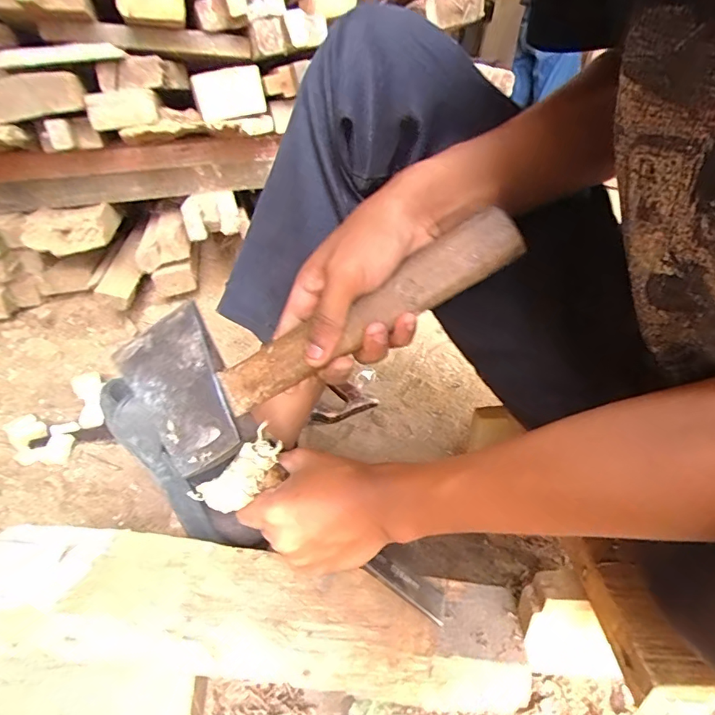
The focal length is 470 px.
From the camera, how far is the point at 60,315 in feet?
3.227

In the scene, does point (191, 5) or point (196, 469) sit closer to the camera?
point (196, 469)

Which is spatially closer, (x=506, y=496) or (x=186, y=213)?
(x=506, y=496)

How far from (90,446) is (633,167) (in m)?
0.729

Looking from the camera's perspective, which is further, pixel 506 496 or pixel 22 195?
pixel 22 195

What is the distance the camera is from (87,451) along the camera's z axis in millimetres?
675

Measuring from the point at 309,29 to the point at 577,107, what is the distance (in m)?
0.744

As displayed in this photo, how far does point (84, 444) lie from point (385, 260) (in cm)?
60.7

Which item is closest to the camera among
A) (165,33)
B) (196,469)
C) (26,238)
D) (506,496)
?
(506,496)

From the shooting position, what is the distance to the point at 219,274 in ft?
3.572

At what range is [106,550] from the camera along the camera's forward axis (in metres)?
0.372

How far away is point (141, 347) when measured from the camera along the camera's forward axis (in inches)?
13.06

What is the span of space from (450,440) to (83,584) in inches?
17.73

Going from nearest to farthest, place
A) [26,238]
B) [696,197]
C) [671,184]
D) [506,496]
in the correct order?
[696,197], [671,184], [506,496], [26,238]

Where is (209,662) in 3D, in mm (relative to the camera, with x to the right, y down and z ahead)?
(-105, 215, 333)

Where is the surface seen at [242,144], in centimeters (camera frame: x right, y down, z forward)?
(-24.9, -46.0, 102.3)

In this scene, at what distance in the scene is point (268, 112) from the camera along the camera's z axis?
888mm

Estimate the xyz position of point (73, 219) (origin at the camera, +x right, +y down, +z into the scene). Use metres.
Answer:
(-0.541, -0.263, 0.902)

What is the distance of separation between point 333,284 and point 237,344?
70.5 cm

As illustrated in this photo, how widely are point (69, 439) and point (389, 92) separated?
63.5 centimetres

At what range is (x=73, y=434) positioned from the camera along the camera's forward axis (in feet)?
2.264

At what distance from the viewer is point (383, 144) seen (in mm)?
354

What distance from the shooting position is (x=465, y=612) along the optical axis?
36.7 centimetres
